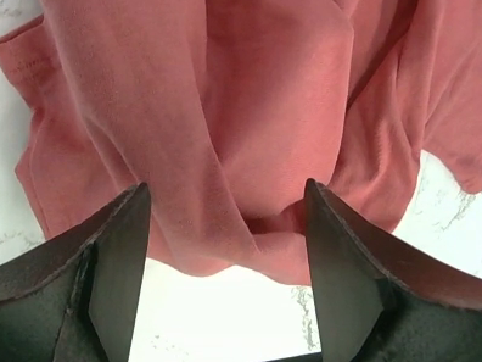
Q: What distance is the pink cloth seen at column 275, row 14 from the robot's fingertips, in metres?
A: 0.105 m.
